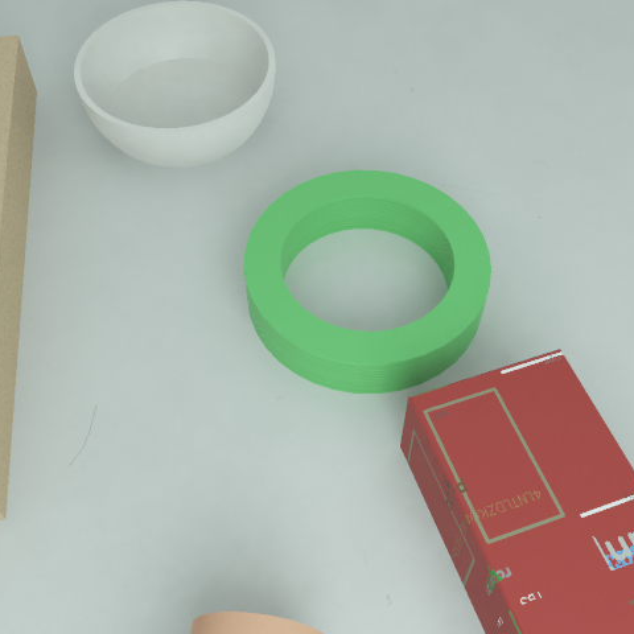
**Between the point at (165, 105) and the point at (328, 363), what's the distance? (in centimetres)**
19.2

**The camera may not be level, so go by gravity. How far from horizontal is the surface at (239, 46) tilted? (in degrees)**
74

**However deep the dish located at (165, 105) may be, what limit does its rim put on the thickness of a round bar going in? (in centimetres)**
9.4

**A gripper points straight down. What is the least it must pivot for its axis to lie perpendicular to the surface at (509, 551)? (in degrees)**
0

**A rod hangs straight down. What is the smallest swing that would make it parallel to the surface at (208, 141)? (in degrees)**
9

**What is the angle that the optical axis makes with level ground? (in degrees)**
55

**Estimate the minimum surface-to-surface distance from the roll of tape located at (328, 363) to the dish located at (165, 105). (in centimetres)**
4.8

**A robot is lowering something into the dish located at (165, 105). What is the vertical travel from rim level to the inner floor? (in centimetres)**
2.9

